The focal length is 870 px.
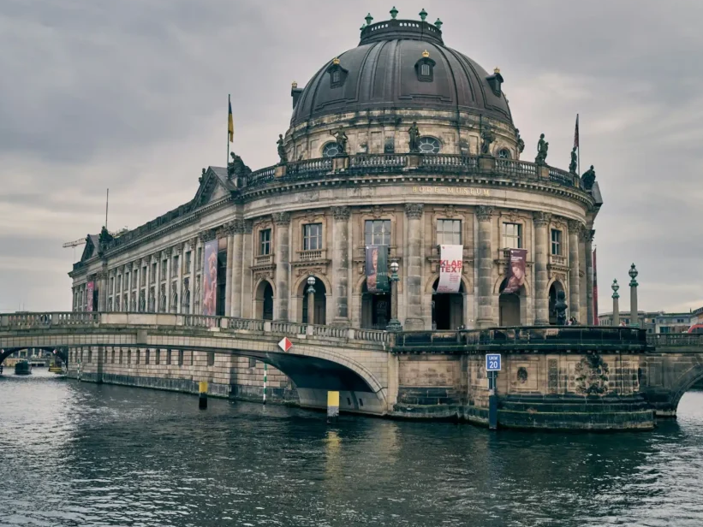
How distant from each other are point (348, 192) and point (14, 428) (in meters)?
29.3

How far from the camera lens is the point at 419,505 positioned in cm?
2814

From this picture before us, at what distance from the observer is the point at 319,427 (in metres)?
49.5

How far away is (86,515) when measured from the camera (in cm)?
2642

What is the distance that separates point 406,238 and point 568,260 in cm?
1568

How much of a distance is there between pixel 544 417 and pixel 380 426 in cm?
913

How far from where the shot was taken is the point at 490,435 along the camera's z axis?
4525 centimetres

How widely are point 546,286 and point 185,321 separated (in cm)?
3009

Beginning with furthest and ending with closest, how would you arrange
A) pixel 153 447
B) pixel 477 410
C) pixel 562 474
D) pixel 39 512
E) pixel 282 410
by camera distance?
pixel 282 410, pixel 477 410, pixel 153 447, pixel 562 474, pixel 39 512

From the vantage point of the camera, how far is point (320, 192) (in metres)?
66.9

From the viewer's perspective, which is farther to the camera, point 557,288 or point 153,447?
point 557,288

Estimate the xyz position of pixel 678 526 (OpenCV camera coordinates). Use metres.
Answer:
(9.81, 7.89, 25.95)

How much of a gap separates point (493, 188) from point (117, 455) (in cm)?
3734

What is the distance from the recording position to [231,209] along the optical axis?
74108 mm

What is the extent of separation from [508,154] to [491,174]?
15.0 m

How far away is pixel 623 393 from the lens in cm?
4769

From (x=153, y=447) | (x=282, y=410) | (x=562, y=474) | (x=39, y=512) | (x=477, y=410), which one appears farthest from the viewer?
(x=282, y=410)

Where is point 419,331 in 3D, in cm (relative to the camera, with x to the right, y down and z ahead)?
(417, 419, 5347)

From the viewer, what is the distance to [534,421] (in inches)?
1834

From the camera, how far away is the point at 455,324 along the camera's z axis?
68.0 meters

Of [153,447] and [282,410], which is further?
[282,410]

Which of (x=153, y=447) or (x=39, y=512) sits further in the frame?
(x=153, y=447)

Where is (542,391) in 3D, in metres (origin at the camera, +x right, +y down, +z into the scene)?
(10.44, 6.99, 47.41)
